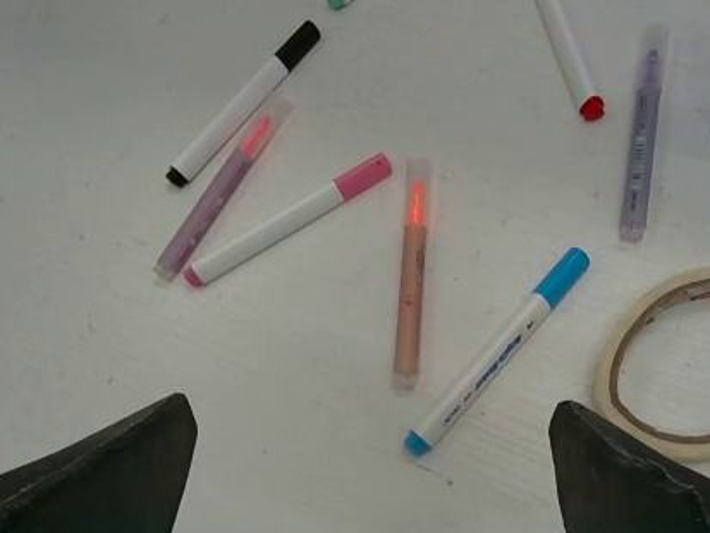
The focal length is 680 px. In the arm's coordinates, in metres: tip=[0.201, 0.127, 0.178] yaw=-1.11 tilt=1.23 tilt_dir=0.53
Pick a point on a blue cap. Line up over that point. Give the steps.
Blue cap: pixel (573, 265)
Going straight down, the gripper lands at: (453, 495)
Gap right in the picture: about 0.060 m
Gap up in the picture: about 0.103 m
Picture right, in the arm's axes = (cos(yaw), sin(yaw)) = (cos(-1.11), sin(-1.11)) = (0.445, -0.896)
Picture up, in the arm's axes = (-sin(yaw), cos(yaw)) = (0.896, 0.445)
Move = gap right * picture right + gap up * picture up = 0.060 * (0.445, -0.896) + 0.103 * (0.896, 0.445) = (0.119, -0.008) m
Target = tip + move = (0.201, 0.127) + (0.119, -0.008) = (0.320, 0.119) m
Distance to move = sqrt(0.119^2 + (-0.008)^2) = 0.119 m
Already lined up (within 0.02 m)? 0.119 >= 0.02, so no
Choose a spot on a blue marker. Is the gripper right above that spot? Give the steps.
Blue marker: pixel (526, 320)
Going straight down, the gripper lands at: (453, 495)
Gap right in the picture: about 0.037 m
Gap up in the picture: about 0.077 m
Picture right, in the arm's axes = (cos(yaw), sin(yaw)) = (cos(-1.11), sin(-1.11)) = (0.445, -0.896)
Picture up, in the arm's axes = (-sin(yaw), cos(yaw)) = (0.896, 0.445)
Move = gap right * picture right + gap up * picture up = 0.037 * (0.445, -0.896) + 0.077 * (0.896, 0.445) = (0.085, 0.001) m
Target = tip + move = (0.201, 0.127) + (0.085, 0.001) = (0.286, 0.128) m
Distance to move = sqrt(0.085^2 + 0.001^2) = 0.085 m
Lined up (within 0.02 m)? 0.085 >= 0.02, so no
